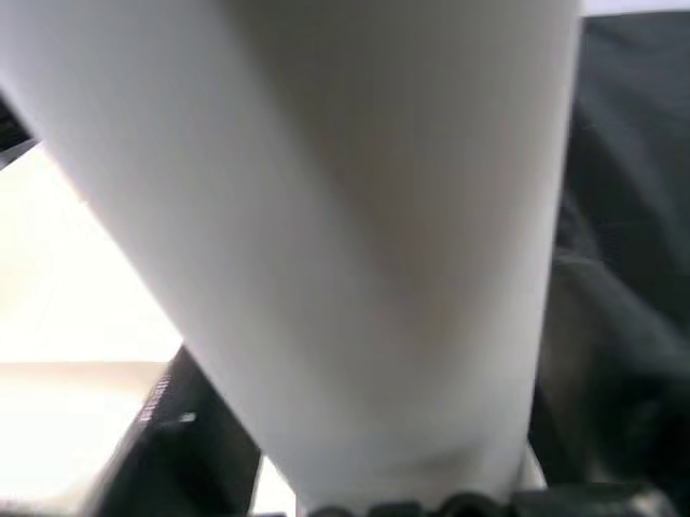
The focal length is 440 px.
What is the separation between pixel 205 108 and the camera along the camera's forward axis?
4.0 centimetres

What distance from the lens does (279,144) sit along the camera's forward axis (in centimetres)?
4.2

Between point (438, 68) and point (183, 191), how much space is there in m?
0.028

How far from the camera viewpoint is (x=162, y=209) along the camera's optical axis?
0.154 ft

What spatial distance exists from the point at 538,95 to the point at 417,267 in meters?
0.022

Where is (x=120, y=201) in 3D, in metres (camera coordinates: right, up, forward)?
(-0.025, 0.006, 0.048)

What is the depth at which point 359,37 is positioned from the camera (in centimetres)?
3.6

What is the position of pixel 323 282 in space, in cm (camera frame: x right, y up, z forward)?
(-0.2, -0.4, 5.1)

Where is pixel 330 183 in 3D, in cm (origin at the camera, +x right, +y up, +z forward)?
(-0.1, 0.7, 4.4)

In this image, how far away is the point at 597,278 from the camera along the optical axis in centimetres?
7.1

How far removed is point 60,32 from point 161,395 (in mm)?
51

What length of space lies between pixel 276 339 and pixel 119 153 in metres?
0.029

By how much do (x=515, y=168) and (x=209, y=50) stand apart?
0.033 m

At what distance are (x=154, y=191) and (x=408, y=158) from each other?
0.026 m

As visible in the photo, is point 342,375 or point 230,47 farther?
point 342,375

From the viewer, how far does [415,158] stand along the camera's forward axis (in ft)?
0.142

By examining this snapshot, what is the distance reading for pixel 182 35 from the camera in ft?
0.115

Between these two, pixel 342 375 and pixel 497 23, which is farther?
pixel 342 375

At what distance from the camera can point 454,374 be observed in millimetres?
64

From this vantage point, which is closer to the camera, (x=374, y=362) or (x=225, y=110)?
(x=225, y=110)

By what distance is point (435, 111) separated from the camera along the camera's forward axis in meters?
0.041
